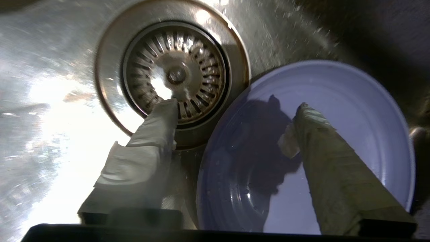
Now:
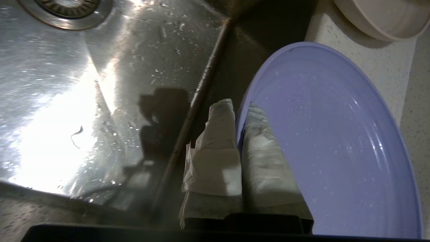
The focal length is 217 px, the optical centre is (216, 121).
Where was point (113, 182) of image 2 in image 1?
out of view
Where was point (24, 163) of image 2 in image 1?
out of view
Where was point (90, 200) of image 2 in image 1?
out of view
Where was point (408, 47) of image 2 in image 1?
out of view
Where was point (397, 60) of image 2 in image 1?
out of view
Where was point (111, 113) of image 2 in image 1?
out of view
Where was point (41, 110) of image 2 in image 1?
out of view
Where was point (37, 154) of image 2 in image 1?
out of view
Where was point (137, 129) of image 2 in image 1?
out of view
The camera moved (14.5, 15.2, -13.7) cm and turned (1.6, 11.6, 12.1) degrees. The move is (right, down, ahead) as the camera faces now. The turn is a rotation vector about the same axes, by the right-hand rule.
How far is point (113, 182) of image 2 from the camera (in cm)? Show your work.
In image 1: out of view, so can't triangulate
Estimated depth ~ 31.4 cm
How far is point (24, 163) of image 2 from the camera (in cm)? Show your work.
In image 1: out of view, so can't triangulate
Estimated depth ~ 27.3 cm
